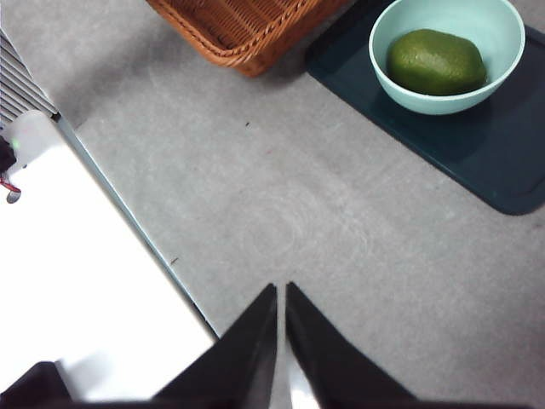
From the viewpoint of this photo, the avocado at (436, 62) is 31.8 cm away.
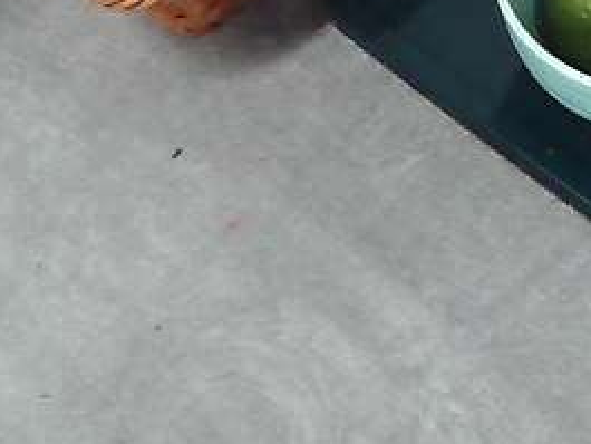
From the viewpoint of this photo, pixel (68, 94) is 44.2 cm away.
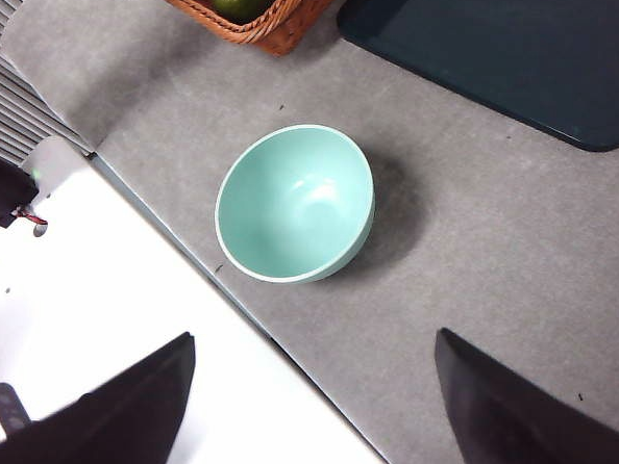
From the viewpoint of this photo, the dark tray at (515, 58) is 35.9 cm away.
